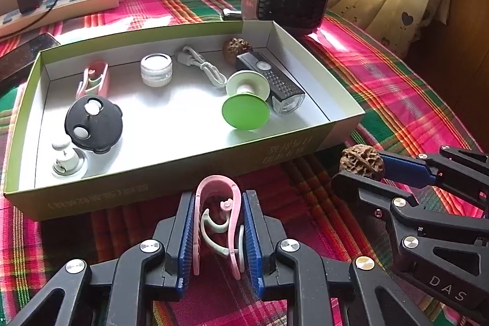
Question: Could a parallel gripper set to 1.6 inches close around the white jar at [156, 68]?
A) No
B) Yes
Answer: B)

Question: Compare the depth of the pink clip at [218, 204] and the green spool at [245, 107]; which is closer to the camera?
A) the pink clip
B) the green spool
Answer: A)

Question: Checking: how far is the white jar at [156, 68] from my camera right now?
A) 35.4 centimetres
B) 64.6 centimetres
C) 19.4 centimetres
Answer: C)

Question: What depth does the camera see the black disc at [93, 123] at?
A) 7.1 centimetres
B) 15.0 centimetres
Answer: B)

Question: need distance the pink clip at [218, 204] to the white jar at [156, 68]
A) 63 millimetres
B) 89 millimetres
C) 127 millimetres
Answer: C)

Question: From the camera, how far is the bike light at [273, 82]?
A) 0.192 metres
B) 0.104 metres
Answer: A)

